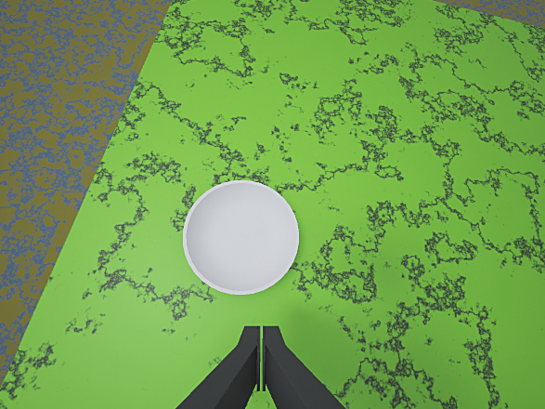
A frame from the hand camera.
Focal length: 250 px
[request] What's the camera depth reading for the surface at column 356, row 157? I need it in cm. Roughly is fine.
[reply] 29
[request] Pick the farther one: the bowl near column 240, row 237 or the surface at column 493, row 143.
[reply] surface at column 493, row 143
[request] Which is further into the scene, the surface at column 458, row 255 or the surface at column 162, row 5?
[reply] surface at column 162, row 5
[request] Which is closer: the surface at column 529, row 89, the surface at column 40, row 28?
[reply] surface at column 529, row 89
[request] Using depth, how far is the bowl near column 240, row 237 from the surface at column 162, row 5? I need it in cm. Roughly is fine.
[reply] 190
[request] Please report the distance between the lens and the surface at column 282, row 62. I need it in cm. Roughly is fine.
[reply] 32
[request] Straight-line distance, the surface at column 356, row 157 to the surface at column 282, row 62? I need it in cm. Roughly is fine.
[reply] 16
